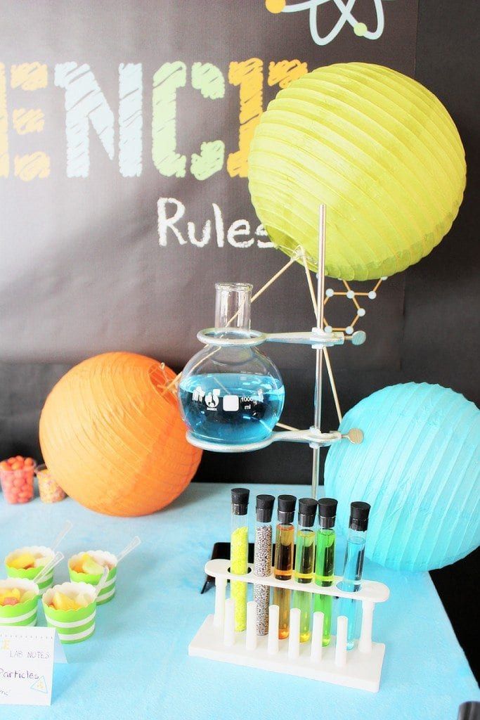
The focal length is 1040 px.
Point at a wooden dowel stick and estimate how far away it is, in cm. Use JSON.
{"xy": [325, 349], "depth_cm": 144.5}
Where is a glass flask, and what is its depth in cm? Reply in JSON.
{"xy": [232, 379], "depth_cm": 126.6}
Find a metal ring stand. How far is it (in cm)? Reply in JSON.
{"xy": [295, 339], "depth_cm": 129.9}
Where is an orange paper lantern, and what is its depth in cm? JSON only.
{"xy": [117, 435], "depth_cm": 149.8}
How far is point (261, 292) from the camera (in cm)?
168.7
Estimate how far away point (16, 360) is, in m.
1.737
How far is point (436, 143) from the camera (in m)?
1.335
